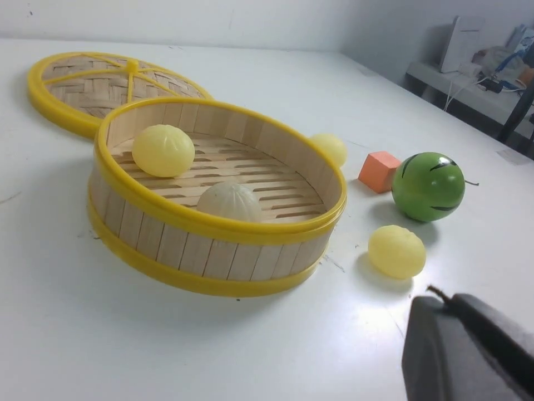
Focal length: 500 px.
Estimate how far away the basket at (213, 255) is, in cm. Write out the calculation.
Physical span: about 19.6 cm
Edge pixels: (94, 163), (331, 233)
Span in pixels = sqrt((331 - 94)^2 + (233 - 163)^2) = 247 px
Depth = focal length * physical span / span in pixels = 500 * 19.6 / 247 = 39.7 cm
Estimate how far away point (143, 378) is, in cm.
30.9
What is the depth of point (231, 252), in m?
0.36
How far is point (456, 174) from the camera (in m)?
0.53
